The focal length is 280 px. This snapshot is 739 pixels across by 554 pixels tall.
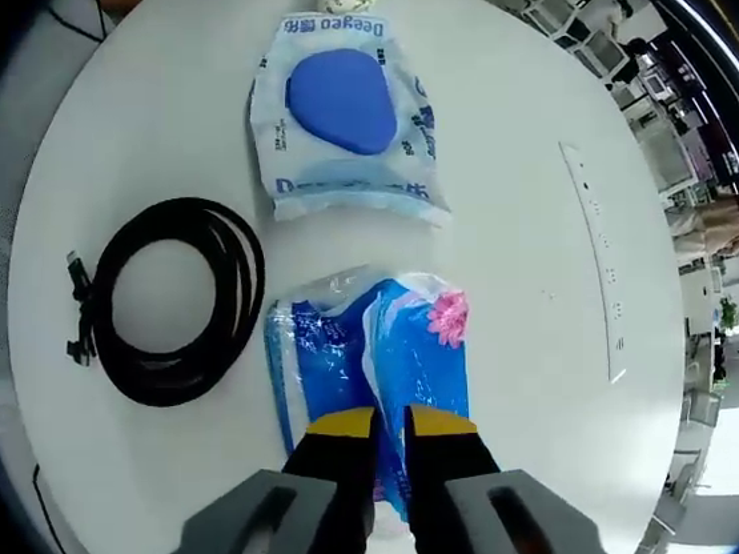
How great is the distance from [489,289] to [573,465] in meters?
0.22

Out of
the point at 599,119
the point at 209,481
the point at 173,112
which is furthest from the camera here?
the point at 599,119

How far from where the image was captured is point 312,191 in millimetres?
126

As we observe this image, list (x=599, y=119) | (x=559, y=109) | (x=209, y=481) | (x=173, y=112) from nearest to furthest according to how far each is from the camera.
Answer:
(x=209, y=481), (x=173, y=112), (x=559, y=109), (x=599, y=119)

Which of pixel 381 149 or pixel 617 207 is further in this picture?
pixel 617 207

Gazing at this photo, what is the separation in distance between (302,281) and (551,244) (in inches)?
8.17

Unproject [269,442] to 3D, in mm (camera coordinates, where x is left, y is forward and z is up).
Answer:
(53, 122, -86)

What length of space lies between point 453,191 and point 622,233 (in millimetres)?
309

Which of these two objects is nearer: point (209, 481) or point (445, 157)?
point (209, 481)

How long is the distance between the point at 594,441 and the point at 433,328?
0.27 m

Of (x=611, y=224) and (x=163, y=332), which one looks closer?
(x=163, y=332)

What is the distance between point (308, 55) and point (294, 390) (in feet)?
0.77

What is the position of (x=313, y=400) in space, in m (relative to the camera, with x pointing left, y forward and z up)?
(0.027, 0.125, -0.059)

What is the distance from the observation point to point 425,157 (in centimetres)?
17.1

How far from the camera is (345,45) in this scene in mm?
178

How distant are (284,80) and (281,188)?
4.04 inches

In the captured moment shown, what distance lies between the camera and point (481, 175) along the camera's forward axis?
7.82 inches

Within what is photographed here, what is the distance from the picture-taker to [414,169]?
6.56 inches

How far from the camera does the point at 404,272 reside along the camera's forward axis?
16.2 centimetres

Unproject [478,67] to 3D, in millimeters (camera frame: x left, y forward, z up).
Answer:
(-123, 244, 246)

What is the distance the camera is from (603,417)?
0.20 m

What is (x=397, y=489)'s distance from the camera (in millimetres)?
112

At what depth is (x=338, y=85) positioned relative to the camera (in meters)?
0.16
